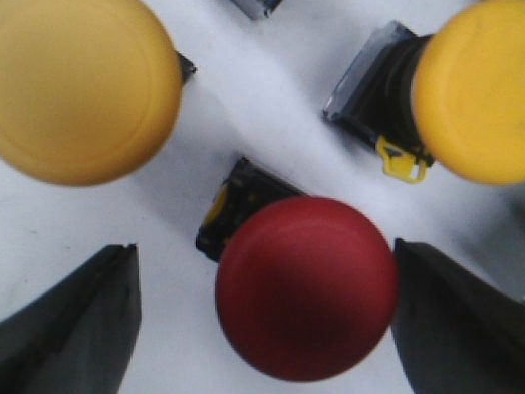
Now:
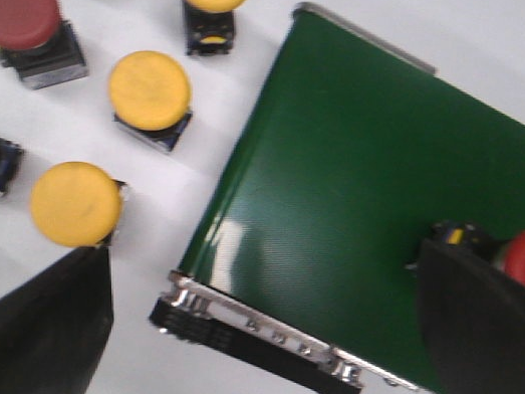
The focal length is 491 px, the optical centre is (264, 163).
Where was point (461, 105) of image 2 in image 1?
out of view
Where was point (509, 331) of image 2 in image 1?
on the gripper
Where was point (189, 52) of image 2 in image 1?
out of view
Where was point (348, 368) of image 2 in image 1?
out of view
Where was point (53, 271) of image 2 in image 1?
on the gripper
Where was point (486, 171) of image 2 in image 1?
out of view
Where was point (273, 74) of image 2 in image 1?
out of view
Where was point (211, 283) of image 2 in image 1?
out of view
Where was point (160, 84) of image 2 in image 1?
out of view
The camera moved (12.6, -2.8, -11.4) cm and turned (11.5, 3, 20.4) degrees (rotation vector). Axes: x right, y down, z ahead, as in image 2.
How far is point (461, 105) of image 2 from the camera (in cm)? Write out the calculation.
Match in image 1: out of view, so can't triangulate
Estimated depth ≈ 26.6 cm
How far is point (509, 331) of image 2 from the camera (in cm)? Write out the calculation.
Match in image 1: it moves with the camera, so can't triangulate
Estimated depth ≈ 7.7 cm
